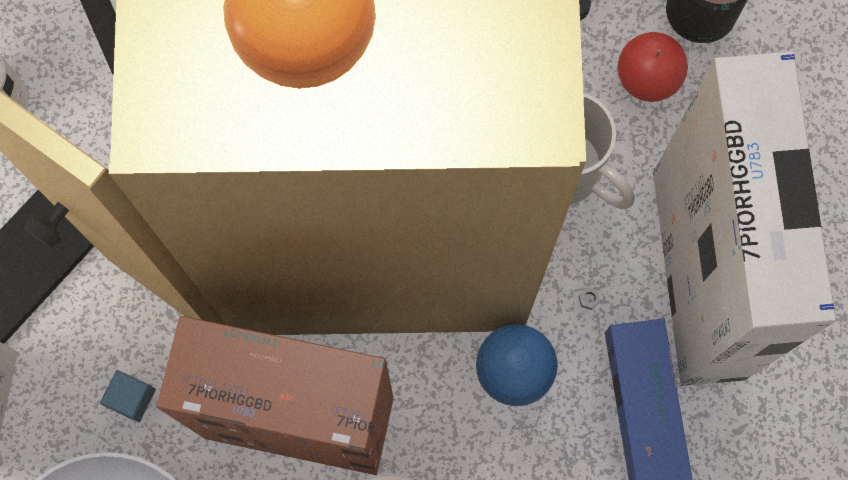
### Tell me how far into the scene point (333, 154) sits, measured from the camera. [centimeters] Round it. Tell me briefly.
Point (333, 154) sits about 73 cm away.

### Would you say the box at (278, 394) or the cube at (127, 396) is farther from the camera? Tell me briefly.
I'd go with the cube.

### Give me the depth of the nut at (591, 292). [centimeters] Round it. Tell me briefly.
It's 120 cm away.

